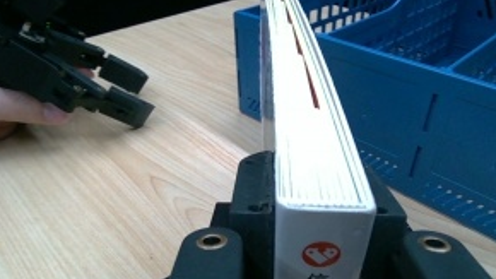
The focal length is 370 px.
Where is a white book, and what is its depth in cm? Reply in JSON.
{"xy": [324, 195], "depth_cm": 6.7}
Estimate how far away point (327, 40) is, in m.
0.236
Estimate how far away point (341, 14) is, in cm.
38.5
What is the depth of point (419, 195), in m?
0.245
